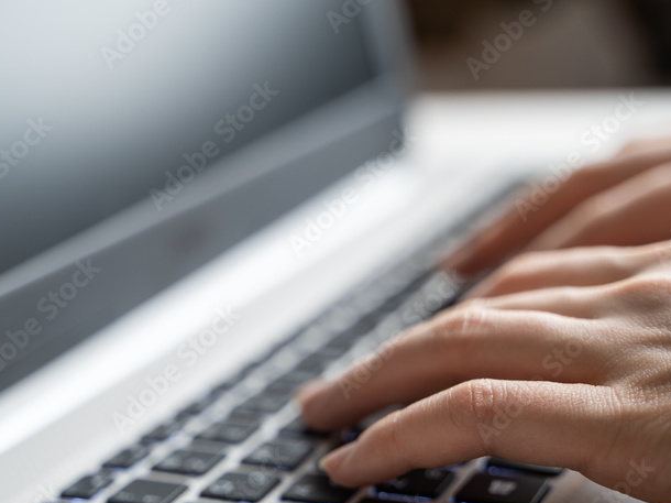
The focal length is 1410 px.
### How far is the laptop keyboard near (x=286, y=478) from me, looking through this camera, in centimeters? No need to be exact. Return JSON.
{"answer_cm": 34}

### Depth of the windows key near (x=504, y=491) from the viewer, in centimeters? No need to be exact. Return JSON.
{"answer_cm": 32}

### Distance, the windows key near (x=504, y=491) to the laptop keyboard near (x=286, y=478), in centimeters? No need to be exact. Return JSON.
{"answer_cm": 5}

